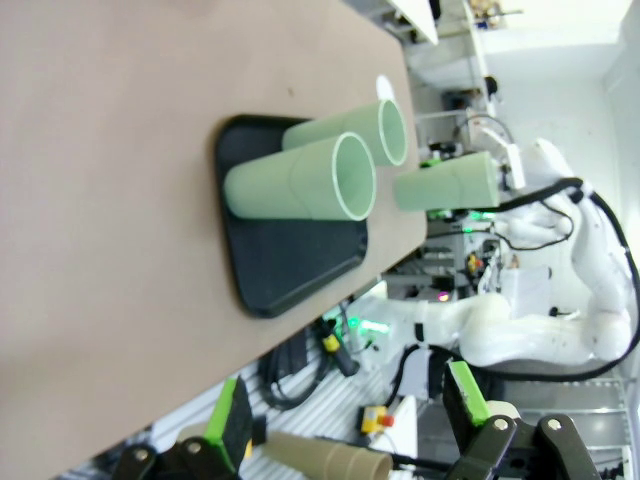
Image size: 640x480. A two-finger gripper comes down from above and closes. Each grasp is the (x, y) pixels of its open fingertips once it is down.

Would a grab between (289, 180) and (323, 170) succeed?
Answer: Yes

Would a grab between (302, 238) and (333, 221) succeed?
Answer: No

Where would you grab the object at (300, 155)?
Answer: [[311, 136], [327, 226]]

